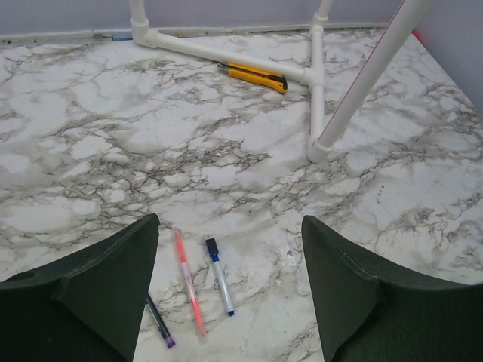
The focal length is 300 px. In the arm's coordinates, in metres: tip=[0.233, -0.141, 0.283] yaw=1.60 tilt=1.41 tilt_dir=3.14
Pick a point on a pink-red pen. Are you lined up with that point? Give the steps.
Pink-red pen: pixel (190, 286)
Going straight down, the gripper lands at: (200, 306)
Offset right in the image ~ -0.014 m
Offset up in the image ~ 0.020 m
Image right, in the arm's axes = (cos(yaw), sin(yaw)) = (cos(1.60), sin(1.60)) = (-0.029, 1.000)
Image up, in the arm's axes = (-sin(yaw), cos(yaw)) = (-1.000, -0.029)
Move = offset right * image right + offset up * image up = -0.014 * (-0.029, 1.000) + 0.020 * (-1.000, -0.029) = (-0.020, -0.015) m
Goal = tip + move = (0.233, -0.141) + (-0.020, -0.015) = (0.213, -0.156) m
Distance to move = sqrt((-0.020)**2 + (-0.015)**2) = 0.025 m
Lined up (within 0.02 m)? 0.025 >= 0.02, so no
